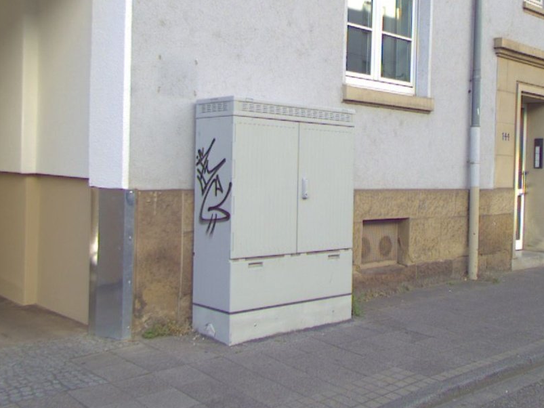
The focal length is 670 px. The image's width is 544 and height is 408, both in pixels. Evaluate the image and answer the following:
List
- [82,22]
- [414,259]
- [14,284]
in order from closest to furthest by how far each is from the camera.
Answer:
[82,22] < [14,284] < [414,259]

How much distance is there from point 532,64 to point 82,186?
6.47 m

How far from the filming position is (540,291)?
7.55 meters

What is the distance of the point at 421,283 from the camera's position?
7.64 m

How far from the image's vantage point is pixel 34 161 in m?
6.32

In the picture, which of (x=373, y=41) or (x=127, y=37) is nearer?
(x=127, y=37)

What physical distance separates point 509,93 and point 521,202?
2.15 metres

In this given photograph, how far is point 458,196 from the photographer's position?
8090 millimetres

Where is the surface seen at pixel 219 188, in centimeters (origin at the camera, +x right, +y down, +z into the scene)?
(-40, -12, 522)

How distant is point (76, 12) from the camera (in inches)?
221

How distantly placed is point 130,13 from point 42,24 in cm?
154

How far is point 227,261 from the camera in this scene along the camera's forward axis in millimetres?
5207

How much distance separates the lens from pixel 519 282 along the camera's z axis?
8013mm

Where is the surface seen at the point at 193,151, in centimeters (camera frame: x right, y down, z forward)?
(-64, -42, 553)

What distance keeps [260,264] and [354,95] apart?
2232mm

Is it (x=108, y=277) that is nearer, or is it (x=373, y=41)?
(x=108, y=277)

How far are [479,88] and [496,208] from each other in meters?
1.55

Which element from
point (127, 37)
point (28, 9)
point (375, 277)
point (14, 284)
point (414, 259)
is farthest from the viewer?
point (414, 259)

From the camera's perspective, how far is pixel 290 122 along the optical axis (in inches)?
216

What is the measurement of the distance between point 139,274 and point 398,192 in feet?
10.6

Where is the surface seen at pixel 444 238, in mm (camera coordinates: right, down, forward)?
(2037, 394, 7909)

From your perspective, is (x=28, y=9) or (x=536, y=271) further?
(x=536, y=271)

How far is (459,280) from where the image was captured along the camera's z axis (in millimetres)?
7949
